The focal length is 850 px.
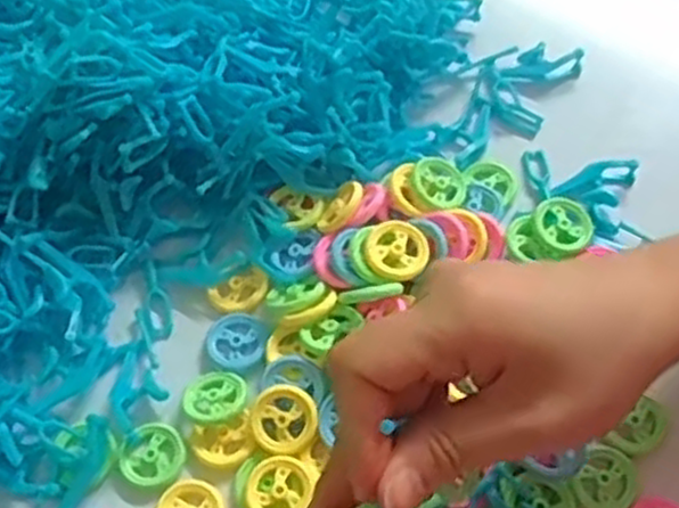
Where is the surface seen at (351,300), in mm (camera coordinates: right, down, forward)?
(5, 21, 385)

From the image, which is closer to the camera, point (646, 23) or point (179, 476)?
point (179, 476)

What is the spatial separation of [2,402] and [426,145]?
0.776 feet

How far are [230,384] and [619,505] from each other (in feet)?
0.580

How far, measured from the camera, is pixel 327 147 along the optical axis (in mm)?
419

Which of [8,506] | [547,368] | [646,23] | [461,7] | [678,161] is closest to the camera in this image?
[547,368]

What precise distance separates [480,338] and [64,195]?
25.2 cm

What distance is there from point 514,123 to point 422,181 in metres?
0.075

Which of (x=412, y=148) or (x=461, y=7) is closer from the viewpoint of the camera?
(x=412, y=148)

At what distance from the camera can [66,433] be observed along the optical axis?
0.373 metres

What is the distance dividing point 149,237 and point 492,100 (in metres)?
0.193

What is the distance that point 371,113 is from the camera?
1.459 ft

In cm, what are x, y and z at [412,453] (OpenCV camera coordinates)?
(2.3, 6.2, 26.3)

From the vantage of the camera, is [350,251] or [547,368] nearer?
[547,368]

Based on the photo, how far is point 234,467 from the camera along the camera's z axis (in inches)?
14.51

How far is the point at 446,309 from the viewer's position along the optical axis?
25.9 centimetres

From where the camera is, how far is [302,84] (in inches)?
16.80

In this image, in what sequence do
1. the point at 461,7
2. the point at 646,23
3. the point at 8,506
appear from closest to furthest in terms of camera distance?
the point at 8,506
the point at 461,7
the point at 646,23

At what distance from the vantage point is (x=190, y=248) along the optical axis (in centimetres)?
42.4

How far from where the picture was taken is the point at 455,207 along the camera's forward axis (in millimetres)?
409

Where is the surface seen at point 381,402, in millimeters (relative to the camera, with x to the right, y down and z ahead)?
(13, 46, 261)

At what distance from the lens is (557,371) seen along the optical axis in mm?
260

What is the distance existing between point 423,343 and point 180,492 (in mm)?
161
